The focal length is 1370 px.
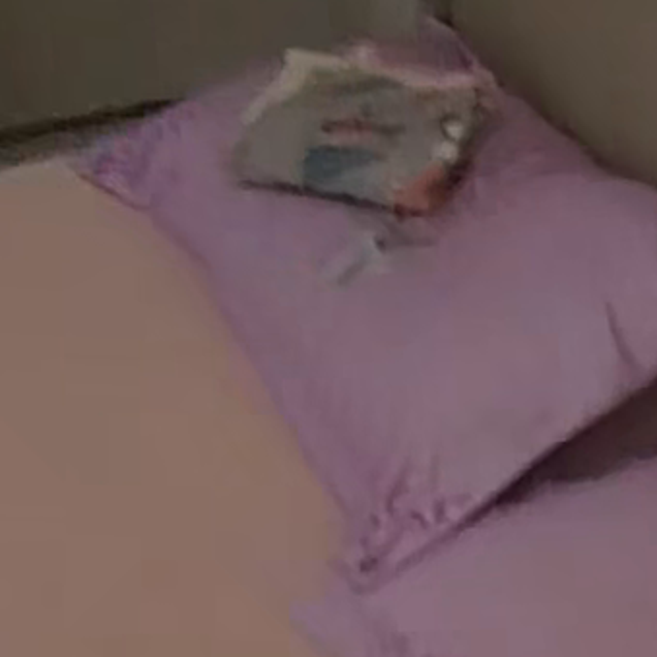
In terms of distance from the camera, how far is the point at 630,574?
107.3cm

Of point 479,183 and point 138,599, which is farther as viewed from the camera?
point 479,183

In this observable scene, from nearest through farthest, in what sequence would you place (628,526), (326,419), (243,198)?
(628,526) < (326,419) < (243,198)

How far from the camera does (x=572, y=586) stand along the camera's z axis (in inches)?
42.03

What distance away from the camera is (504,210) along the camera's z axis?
1.257 m

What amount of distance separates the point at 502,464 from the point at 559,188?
27.8 cm

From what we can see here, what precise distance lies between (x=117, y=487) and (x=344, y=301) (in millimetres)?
264

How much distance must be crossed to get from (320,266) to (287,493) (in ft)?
0.707

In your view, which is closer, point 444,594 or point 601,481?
point 444,594

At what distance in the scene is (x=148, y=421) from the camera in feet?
3.991

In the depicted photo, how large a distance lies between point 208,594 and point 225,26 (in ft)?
3.781

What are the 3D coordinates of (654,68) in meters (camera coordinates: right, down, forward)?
(0.311, -0.248, 1.297)

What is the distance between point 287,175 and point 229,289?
127mm

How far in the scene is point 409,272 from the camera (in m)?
1.253

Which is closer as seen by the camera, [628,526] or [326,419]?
[628,526]

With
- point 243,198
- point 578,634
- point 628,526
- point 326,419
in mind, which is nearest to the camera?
point 578,634

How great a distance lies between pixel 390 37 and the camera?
2.180m

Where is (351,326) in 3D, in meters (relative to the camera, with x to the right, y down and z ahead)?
(0.022, -0.002, 1.254)

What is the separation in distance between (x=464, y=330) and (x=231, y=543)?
27.9 cm

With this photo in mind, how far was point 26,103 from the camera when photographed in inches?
81.04

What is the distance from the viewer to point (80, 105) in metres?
2.102

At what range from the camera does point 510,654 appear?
3.306 ft

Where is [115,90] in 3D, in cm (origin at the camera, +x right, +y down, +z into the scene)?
(-32.4, -36.4, 214.0)
